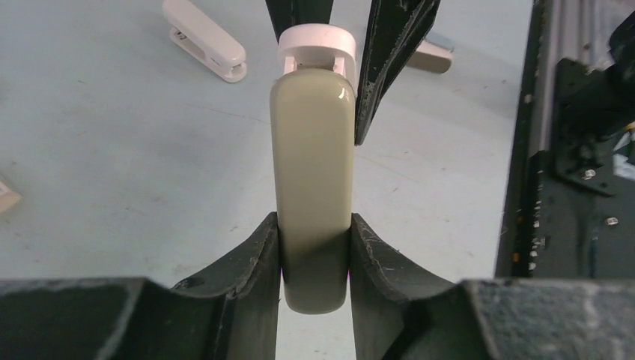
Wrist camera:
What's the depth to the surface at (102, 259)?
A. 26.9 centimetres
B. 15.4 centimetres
A
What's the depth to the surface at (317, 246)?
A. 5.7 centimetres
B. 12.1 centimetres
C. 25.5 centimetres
B
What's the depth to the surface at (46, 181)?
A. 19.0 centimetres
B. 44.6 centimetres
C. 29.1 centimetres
C
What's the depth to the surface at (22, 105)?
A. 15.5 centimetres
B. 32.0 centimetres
B
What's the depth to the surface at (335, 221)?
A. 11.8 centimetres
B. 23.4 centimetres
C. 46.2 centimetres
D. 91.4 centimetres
A
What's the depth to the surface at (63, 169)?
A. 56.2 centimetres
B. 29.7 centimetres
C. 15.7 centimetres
B
